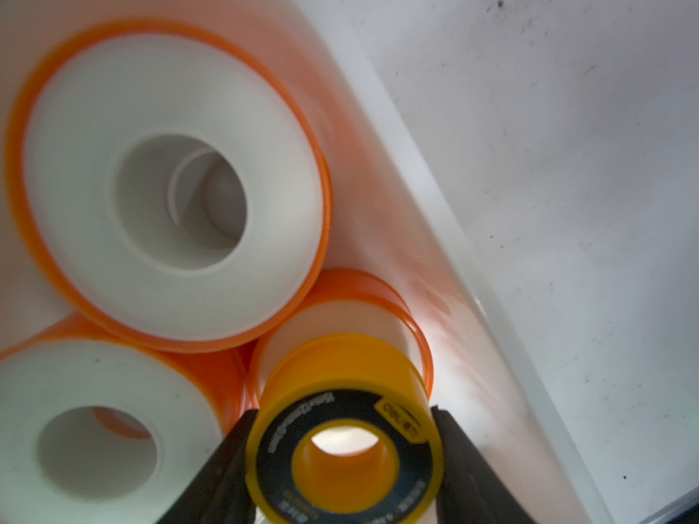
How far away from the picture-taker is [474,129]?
0.397 feet

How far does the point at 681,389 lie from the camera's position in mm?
155

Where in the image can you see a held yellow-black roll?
[345, 458]

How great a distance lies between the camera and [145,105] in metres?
0.064

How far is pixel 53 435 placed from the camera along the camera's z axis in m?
0.085

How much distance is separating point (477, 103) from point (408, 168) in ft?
0.122

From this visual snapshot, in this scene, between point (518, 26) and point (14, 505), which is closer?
point (14, 505)

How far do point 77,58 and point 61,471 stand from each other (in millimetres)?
103

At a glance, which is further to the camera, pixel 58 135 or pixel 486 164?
pixel 486 164

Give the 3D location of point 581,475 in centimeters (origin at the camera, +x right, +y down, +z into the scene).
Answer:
(13.1, 11.2, 16.3)

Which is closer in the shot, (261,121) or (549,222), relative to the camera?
(261,121)

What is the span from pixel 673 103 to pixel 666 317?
9.5 cm

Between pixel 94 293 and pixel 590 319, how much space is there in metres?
0.196

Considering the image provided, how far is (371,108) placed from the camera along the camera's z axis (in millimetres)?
117

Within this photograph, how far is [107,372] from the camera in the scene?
0.078m

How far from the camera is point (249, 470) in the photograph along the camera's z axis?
7.8 cm

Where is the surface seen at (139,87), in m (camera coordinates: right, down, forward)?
(-0.045, -0.035, 0.063)

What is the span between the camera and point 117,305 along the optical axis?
0.075m
